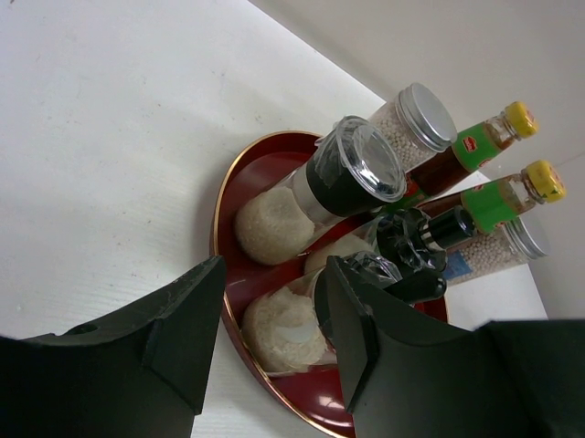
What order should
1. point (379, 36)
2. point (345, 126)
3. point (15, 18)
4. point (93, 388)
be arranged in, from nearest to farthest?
point (93, 388) → point (345, 126) → point (15, 18) → point (379, 36)

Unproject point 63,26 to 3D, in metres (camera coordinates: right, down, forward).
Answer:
(-0.180, -0.161, 0.285)

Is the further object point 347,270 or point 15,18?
point 15,18

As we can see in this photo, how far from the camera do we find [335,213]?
23.8 cm

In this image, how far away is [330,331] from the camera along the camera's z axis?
0.654ft

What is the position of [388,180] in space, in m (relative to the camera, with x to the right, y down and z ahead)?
(0.063, -0.027, 0.221)

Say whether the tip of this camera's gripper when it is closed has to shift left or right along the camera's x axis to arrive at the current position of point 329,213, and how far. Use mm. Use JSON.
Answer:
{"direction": "right", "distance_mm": 34}

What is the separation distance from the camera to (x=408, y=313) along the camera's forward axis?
85 millimetres

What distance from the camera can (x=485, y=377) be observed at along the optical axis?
3.9 centimetres

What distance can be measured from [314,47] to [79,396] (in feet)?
1.967

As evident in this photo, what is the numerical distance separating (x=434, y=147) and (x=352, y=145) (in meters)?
0.098

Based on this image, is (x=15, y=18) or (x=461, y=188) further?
(x=461, y=188)

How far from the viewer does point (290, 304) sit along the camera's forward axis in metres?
0.234

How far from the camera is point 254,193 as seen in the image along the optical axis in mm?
334

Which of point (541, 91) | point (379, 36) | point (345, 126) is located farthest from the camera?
point (541, 91)

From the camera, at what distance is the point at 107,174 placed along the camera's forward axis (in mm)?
257

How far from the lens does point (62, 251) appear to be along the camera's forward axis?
21.9cm

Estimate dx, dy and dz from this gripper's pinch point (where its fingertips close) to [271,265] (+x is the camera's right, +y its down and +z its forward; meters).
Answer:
(-0.008, 0.018, 0.150)

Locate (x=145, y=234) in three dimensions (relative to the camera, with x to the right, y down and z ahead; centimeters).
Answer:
(-10.1, 0.7, 25.6)

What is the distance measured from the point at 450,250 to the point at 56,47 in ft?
1.253

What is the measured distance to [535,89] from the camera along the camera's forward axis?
0.629 meters

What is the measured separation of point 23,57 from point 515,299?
73.6cm

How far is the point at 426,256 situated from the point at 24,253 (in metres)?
0.256

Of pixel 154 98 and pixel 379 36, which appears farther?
pixel 379 36

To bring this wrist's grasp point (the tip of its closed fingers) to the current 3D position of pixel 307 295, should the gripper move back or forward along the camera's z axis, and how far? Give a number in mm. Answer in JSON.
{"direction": "forward", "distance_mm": 69}

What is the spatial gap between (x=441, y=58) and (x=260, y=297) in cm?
53.5

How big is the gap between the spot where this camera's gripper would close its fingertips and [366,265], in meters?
0.084
